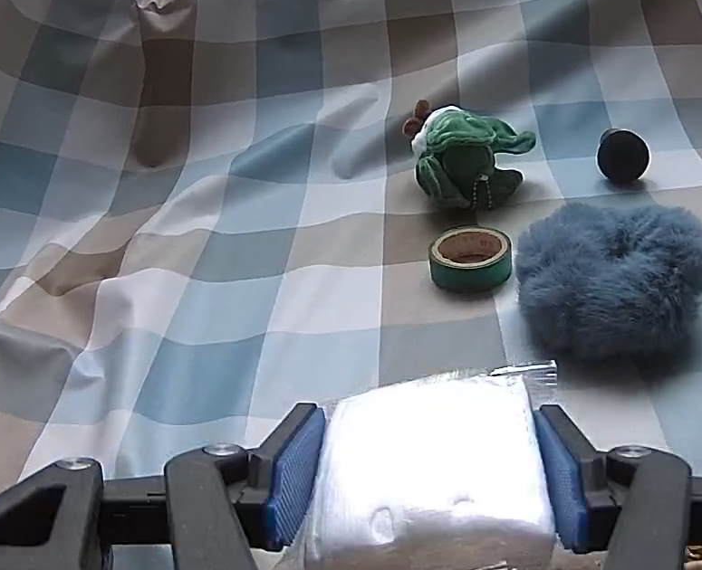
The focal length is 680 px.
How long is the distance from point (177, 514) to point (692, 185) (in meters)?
0.46

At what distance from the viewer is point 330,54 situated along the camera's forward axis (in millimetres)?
599

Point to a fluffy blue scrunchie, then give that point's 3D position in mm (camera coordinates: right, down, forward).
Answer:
[612, 284], at (120, 0, 295)

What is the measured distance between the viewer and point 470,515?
11.1 cm

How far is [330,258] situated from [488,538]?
32.7 cm

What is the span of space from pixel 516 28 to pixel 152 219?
13.72 inches

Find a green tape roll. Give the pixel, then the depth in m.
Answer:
(469, 260), 0.394 m

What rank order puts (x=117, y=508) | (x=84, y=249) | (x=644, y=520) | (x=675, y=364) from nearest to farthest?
(x=644, y=520) < (x=117, y=508) < (x=675, y=364) < (x=84, y=249)

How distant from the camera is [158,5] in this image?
57.8cm

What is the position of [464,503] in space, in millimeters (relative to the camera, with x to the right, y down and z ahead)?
(19, 39, 113)

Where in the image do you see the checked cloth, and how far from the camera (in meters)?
(154, 260), 0.445 meters

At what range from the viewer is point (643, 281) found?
29.1 centimetres

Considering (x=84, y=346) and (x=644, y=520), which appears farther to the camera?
(x=84, y=346)

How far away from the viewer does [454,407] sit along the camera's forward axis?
0.14 metres

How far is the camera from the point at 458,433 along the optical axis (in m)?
0.13

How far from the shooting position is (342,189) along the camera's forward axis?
508 mm

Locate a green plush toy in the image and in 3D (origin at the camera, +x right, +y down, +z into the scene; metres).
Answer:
(466, 162), at (0.077, -0.082, 0.442)

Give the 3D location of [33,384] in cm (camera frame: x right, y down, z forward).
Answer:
(-18.1, 5.7, 34.9)

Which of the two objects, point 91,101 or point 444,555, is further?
point 91,101

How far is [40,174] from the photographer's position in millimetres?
554

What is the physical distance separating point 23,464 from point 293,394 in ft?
0.48
